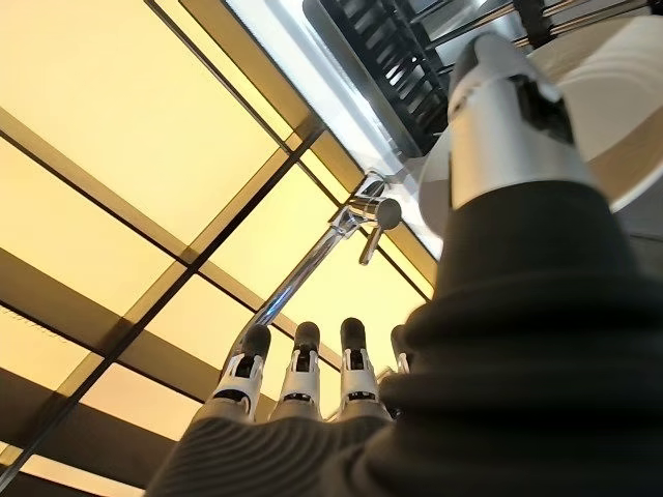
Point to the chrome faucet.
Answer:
[342,232]

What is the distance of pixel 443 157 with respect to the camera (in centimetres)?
32.2

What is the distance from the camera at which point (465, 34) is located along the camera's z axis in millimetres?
337

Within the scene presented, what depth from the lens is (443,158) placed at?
32.2 cm

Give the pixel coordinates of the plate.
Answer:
(632, 93)

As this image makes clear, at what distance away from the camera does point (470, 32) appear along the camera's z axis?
0.331m
